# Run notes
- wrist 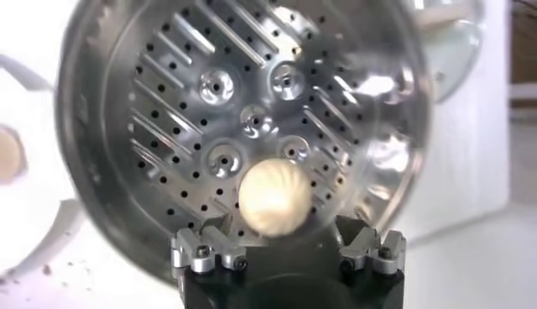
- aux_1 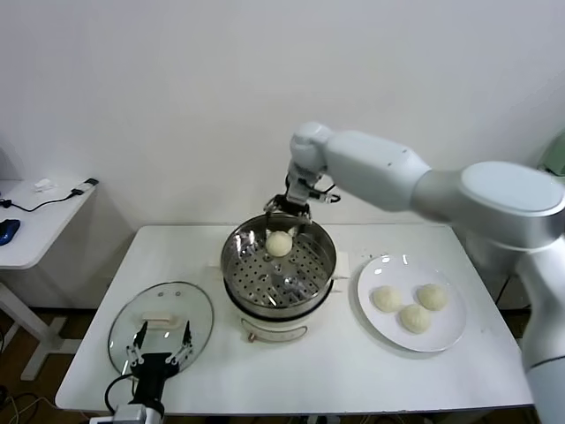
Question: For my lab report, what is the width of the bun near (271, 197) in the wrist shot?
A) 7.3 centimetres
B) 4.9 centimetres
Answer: A) 7.3 centimetres

